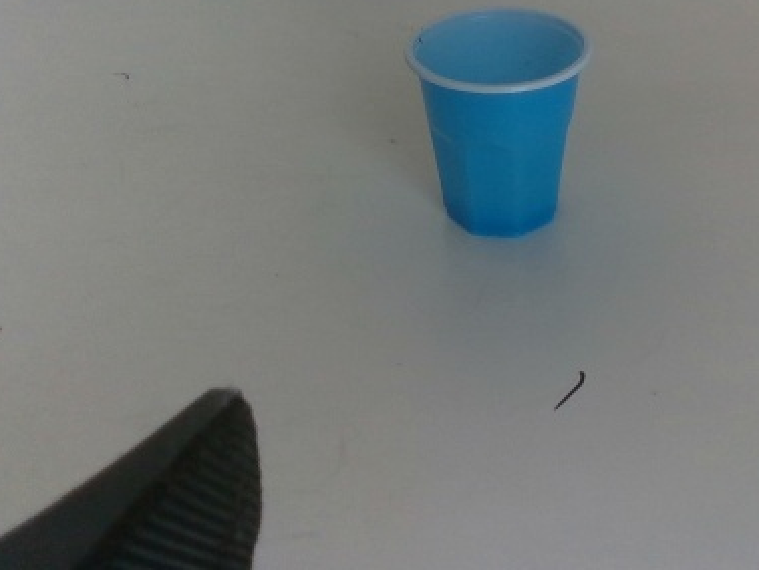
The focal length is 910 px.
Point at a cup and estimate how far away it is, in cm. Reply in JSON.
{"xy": [498, 127], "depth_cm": 33.9}
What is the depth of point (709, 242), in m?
0.373
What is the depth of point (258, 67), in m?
0.515
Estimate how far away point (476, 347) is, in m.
0.327
